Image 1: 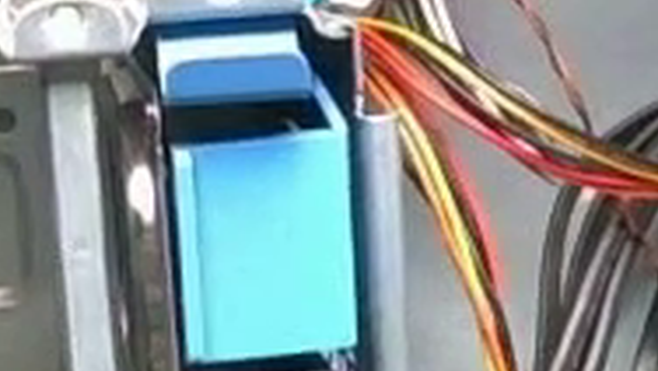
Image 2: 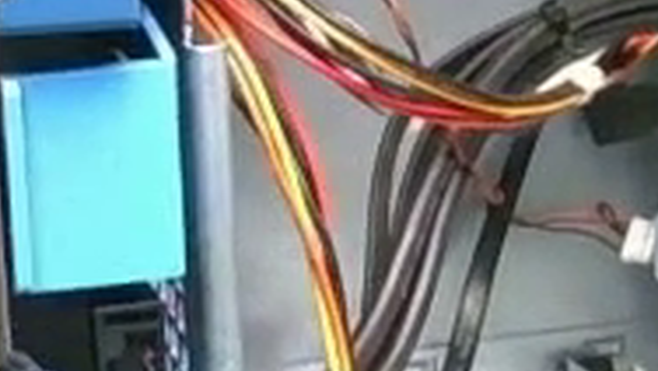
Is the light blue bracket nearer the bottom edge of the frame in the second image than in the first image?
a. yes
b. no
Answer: b
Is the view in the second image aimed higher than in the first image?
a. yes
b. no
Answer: b
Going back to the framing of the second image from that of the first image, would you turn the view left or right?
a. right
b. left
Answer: a
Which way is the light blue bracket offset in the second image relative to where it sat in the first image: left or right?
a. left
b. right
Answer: a
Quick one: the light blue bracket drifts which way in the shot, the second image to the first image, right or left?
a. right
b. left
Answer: a
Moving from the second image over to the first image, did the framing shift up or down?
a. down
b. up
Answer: b
